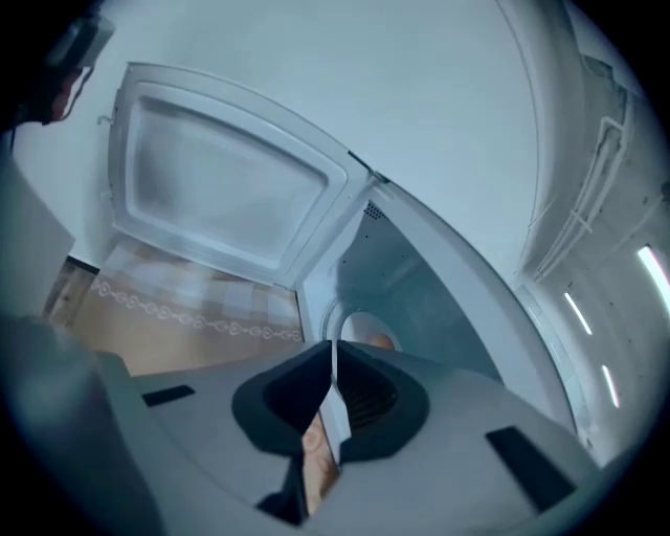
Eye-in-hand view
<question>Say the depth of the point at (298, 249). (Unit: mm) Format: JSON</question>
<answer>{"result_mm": 236}</answer>
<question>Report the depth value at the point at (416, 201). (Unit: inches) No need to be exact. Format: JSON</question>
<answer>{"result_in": 5}</answer>
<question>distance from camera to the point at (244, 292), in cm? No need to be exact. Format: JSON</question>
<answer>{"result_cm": 24}</answer>
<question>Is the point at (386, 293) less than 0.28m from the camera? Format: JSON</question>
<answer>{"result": false}</answer>
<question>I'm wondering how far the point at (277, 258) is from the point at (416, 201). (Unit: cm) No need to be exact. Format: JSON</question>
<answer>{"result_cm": 21}</answer>
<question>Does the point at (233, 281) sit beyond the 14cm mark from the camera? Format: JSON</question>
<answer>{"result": true}</answer>
